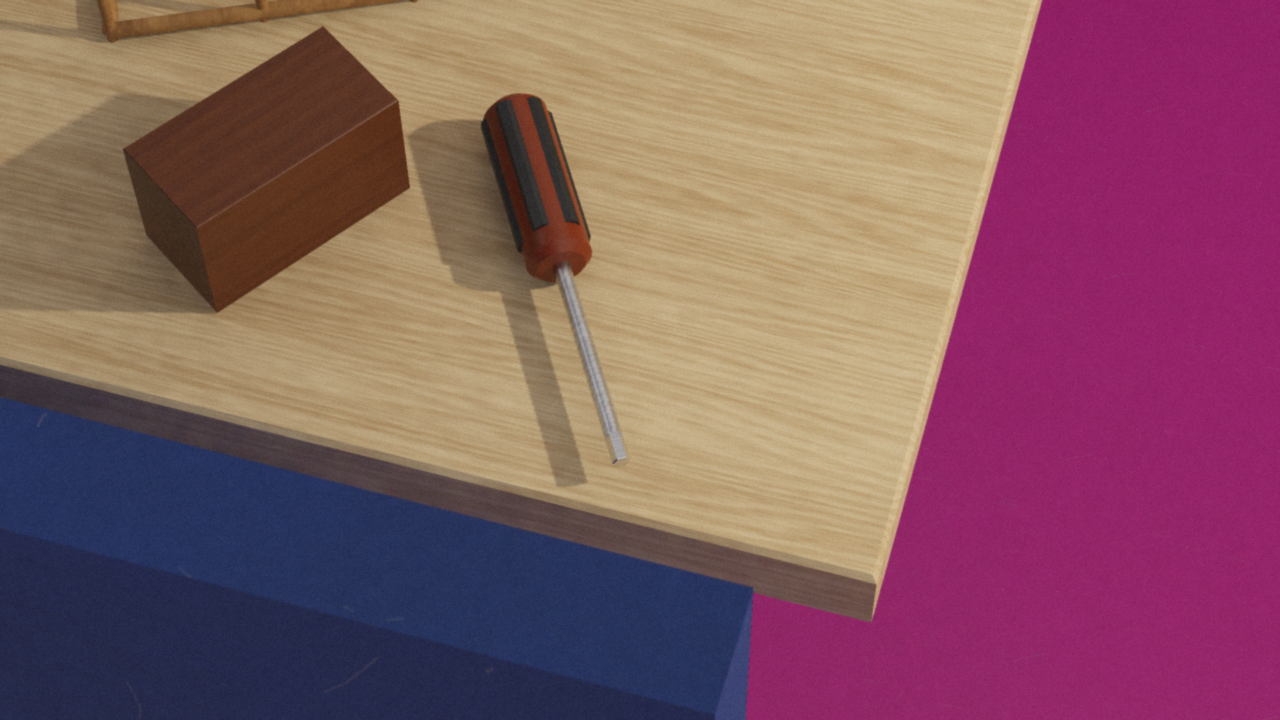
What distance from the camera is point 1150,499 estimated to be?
174.5 cm

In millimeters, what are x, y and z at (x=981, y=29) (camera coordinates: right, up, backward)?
(124, 120, -965)

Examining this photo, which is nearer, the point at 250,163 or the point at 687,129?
the point at 250,163

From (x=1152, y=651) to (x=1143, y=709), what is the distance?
42 mm

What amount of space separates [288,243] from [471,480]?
0.354 ft

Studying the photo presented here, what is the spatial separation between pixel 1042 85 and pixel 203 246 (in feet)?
3.83

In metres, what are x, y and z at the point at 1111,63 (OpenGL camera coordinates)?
(0.347, 0.218, -1.949)

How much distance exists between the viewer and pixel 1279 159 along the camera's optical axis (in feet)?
6.23

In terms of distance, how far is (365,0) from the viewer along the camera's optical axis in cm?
96.8

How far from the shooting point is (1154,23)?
1970 mm

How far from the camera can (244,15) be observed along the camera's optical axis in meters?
0.96

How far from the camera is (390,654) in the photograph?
0.37 m

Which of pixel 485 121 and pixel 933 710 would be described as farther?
pixel 933 710

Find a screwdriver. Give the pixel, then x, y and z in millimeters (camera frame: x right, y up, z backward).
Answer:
(549, 227), at (-30, 44, -888)

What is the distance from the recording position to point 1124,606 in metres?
1.70

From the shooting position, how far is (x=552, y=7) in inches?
38.28

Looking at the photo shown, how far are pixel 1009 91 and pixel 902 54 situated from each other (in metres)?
0.04

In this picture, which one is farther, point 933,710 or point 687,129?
point 933,710
